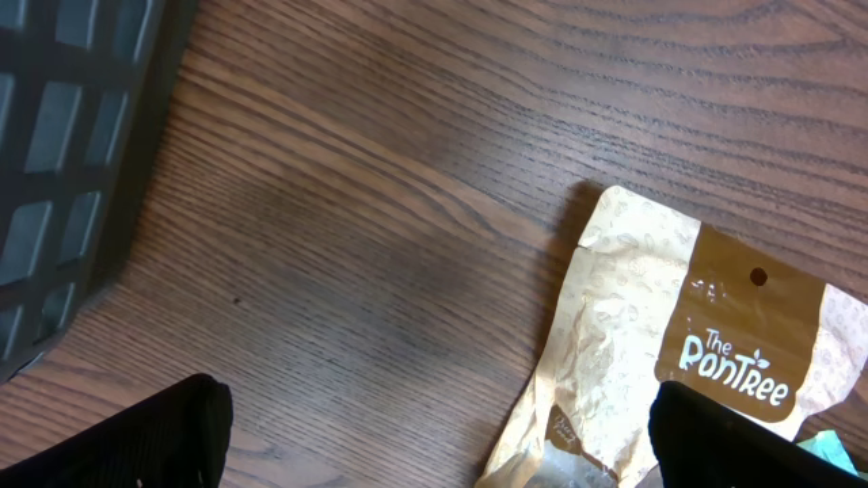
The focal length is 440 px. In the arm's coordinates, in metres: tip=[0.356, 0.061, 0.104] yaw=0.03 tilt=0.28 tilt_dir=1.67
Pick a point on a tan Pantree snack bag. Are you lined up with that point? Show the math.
Tan Pantree snack bag: pixel (685, 309)
Where the gripper would land: (439, 273)
Error right in the picture ≈ 0.099 m
Error up in the picture ≈ -0.006 m
Picture right, in the arm's axes = (cos(yaw), sin(yaw)) = (cos(0.03), sin(0.03)) = (1.000, 0.030)
Picture up, in the arm's axes = (-sin(yaw), cos(yaw)) = (-0.030, 1.000)
Move = error right × picture right + error up × picture up = 0.099 × (1.000, 0.030) + (-0.006) × (-0.030, 1.000) = (0.099, -0.003) m
Target = tip + move = (0.356, 0.061) + (0.099, -0.003) = (0.455, 0.058) m
Distance to move = √(0.099² + (-0.003)²) = 0.099 m
Lined up (within 0.02 m)? 0.099 ≥ 0.02, so no
